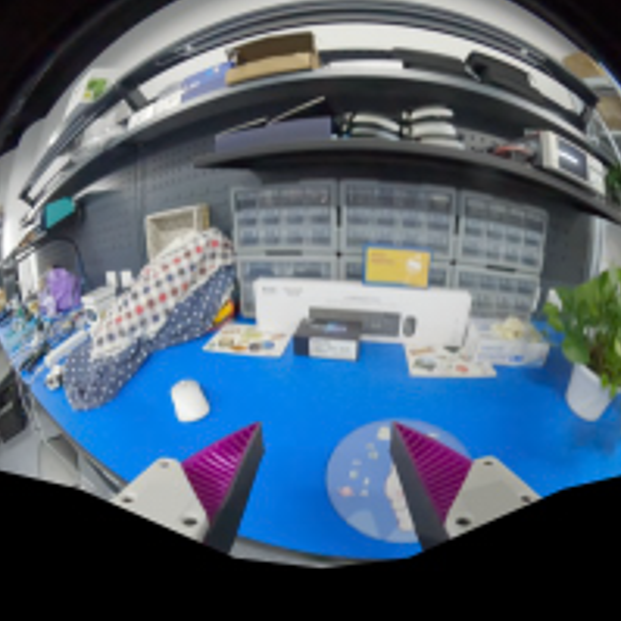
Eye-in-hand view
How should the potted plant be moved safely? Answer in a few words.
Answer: Hold the pot, keep it upright
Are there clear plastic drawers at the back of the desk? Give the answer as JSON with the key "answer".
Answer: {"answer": "yes"}
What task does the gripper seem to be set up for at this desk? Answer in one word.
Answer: Tidying
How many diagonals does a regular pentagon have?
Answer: A regular pentagon has five diagonals.
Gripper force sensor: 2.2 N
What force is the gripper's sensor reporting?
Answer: The gripper's sensor is reporting a force of 2.2 N.
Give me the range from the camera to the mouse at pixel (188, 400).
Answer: Approximately 42.0 centimetres.
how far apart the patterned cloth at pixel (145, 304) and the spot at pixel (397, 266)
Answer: ~60.9 centimetres
